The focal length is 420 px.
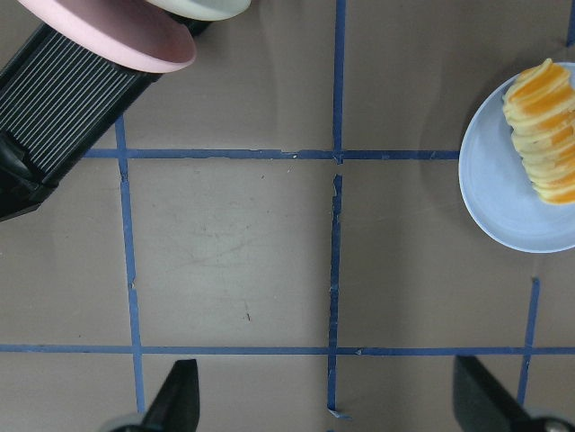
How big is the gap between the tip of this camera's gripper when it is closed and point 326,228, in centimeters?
32.4

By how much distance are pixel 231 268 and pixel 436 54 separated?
0.326m

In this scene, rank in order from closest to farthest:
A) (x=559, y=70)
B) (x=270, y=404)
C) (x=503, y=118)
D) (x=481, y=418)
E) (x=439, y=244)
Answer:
(x=481, y=418) → (x=559, y=70) → (x=503, y=118) → (x=439, y=244) → (x=270, y=404)

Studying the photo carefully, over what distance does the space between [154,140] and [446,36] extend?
33.0 centimetres

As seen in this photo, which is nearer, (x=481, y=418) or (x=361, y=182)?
(x=481, y=418)

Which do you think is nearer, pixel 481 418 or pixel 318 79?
pixel 481 418

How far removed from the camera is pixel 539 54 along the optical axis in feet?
1.440

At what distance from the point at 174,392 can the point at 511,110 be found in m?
0.417

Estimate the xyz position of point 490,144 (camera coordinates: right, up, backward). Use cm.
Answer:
(21.7, 7.9, -45.2)

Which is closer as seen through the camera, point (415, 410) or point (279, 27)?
point (279, 27)

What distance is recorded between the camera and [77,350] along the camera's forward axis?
51.3 cm

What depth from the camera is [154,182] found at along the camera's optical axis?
0.468 m

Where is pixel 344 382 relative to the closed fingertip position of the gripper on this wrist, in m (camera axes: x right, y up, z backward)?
(0.056, -0.148, -0.360)

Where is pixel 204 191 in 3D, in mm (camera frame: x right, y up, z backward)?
(-97, 30, -471)

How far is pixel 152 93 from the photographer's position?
44.7cm

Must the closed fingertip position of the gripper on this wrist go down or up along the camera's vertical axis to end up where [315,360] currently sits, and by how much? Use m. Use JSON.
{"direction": "down", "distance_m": 0.119}

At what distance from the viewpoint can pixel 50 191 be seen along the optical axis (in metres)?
0.465

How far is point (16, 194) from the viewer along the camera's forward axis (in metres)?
0.436

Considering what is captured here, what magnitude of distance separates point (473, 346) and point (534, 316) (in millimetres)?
80

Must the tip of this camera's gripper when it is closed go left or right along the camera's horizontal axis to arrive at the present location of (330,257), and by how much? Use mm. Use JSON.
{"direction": "right", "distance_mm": 35}

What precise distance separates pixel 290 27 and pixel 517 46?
9.44 inches

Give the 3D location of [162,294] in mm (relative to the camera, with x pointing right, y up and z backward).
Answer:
(-152, -92, -497)

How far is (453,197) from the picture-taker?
47.2 cm

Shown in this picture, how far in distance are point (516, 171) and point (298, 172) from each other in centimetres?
24.1

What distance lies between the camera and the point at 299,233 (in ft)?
1.578

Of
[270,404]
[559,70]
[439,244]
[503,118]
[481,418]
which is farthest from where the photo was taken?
[270,404]

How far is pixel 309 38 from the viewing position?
436 millimetres
